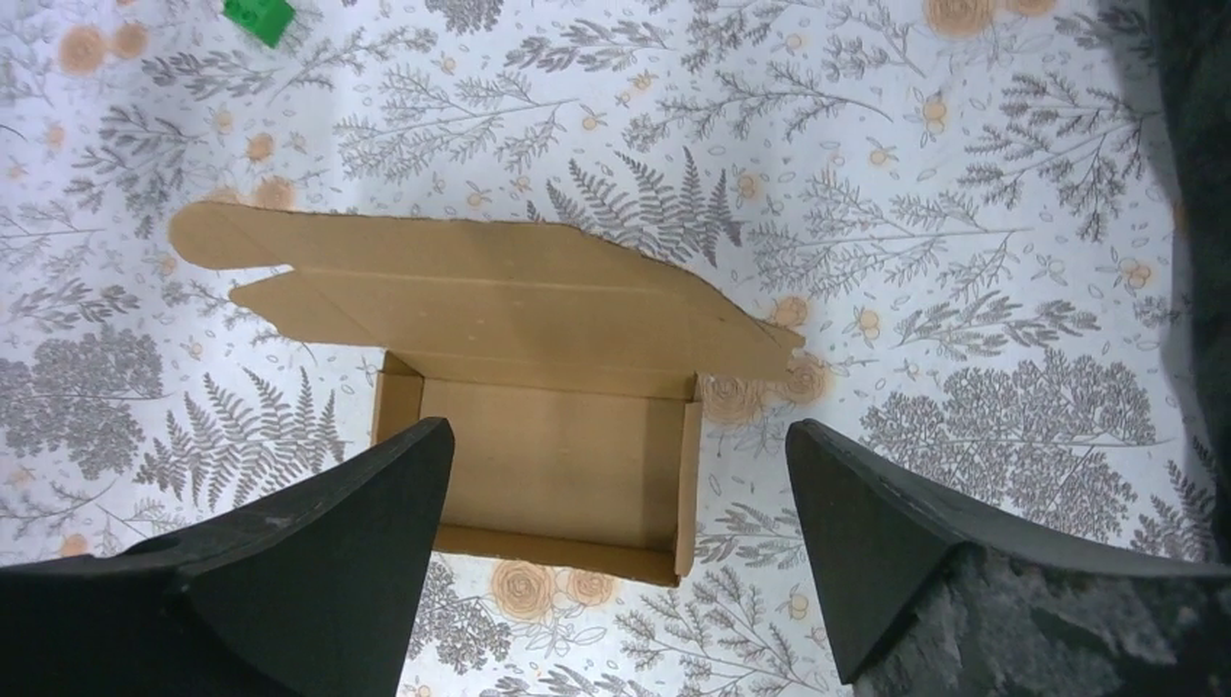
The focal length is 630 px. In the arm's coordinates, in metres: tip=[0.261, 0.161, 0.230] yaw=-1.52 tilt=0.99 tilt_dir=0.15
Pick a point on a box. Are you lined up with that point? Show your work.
Box: pixel (549, 337)
Where the gripper would land if lowered straight down: (682, 426)
Offset right in the picture ~ -0.056 m
Offset up in the picture ~ 0.043 m
Picture right, in the arm's axes = (cos(yaw), sin(yaw)) = (cos(-1.52), sin(-1.52)) = (0.051, -0.999)
Picture up, in the arm's axes = (-sin(yaw), cos(yaw)) = (0.999, 0.051)
Move = offset right * picture right + offset up * picture up = -0.056 * (0.051, -0.999) + 0.043 * (0.999, 0.051) = (0.040, 0.058) m
Goal = tip + move = (0.261, 0.161) + (0.040, 0.058) = (0.301, 0.219) m
Length of the move = sqrt(0.040**2 + 0.058**2) = 0.070 m
Lined up (within 0.02 m)? 0.070 >= 0.02, so no
